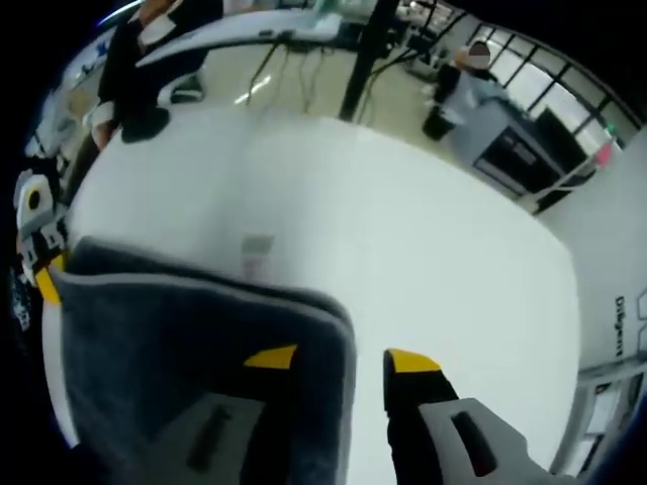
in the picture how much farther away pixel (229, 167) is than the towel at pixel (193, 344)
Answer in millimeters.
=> Estimated 73 millimeters.
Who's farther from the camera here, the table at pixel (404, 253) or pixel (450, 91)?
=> Pixel (450, 91) is deeper.
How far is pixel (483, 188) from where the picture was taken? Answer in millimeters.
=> Close to 292 millimeters.
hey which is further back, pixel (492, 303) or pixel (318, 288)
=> Pixel (492, 303) lies farther out.
